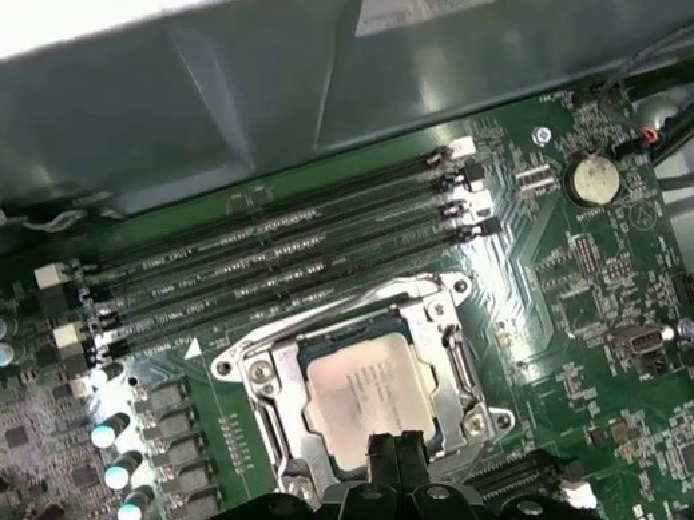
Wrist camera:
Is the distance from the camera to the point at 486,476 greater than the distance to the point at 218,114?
yes
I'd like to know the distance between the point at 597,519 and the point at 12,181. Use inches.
Straight line: 5.7 inches.
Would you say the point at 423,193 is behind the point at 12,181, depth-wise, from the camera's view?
yes
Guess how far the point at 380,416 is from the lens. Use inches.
It's roughly 7.7 inches from the lens.
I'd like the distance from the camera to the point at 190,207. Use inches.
About 7.8 inches from the camera.
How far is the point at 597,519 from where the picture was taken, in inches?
About 3.9 inches from the camera.
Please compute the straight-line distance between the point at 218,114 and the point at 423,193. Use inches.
Close to 3.9 inches.
